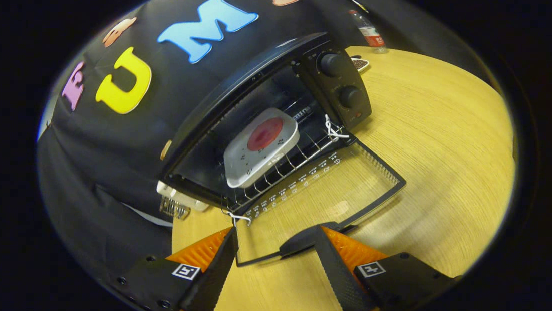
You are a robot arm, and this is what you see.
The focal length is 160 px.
the black toaster oven near column 254, row 75 camera depth: 16.0 cm.
camera depth of the surface at column 316, row 101: 20.9 cm.
range to the surface at column 391, row 125: 22.5 cm.
